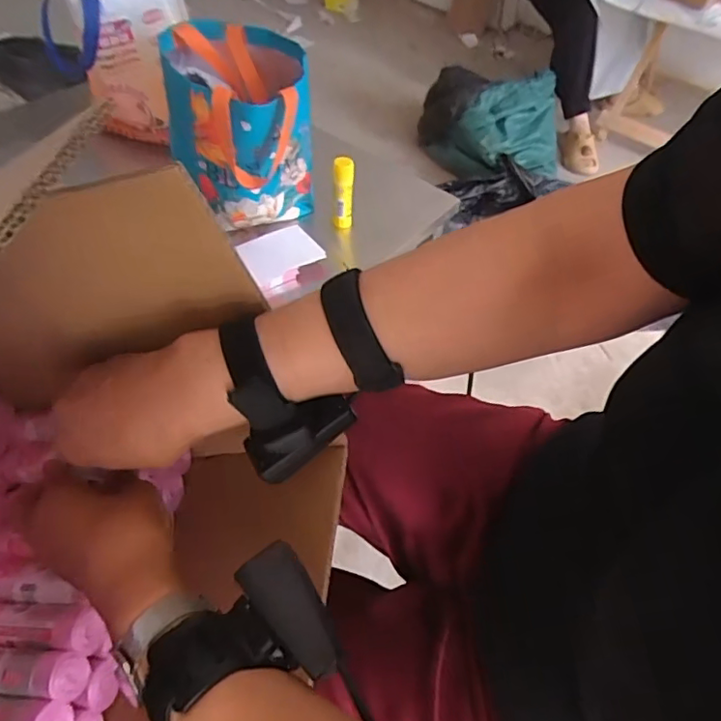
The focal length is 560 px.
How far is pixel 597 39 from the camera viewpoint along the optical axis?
77.47 inches

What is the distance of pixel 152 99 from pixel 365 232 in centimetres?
45.0

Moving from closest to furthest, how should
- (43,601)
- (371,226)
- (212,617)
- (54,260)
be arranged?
1. (212,617)
2. (54,260)
3. (43,601)
4. (371,226)

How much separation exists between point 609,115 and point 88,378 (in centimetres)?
244.1

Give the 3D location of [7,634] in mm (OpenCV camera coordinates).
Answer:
(-233, 181, 385)

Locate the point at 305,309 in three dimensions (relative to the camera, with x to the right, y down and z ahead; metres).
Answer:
(-0.030, -0.028, 0.314)

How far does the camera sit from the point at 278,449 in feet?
1.10

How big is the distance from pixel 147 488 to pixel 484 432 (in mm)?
291

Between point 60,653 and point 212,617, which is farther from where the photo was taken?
point 60,653

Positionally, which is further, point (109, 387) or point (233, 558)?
point (233, 558)

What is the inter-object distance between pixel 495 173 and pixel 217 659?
1746mm

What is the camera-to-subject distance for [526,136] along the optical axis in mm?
1861

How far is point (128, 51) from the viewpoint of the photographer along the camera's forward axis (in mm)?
944

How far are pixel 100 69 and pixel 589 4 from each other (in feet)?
5.42

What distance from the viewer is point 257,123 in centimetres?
75.5

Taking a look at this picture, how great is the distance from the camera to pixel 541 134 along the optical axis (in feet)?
6.13

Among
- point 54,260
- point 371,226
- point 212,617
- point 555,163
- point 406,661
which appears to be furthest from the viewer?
point 555,163

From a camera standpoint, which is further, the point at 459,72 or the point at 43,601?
the point at 459,72

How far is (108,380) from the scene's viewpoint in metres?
0.34

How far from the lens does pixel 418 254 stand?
314 mm

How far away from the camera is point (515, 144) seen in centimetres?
186.8

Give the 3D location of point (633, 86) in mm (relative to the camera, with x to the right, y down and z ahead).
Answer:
(1120, -1123, 2257)

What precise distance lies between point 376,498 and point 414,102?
2403 mm
